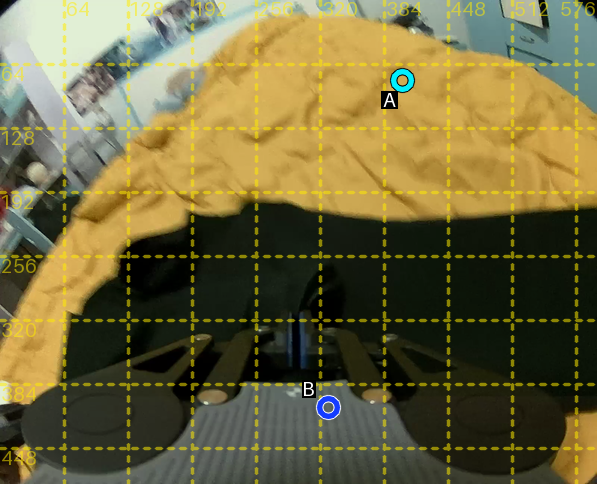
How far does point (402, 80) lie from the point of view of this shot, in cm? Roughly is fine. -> 31 cm
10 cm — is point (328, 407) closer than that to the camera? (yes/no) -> Yes
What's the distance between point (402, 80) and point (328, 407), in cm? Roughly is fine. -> 40 cm
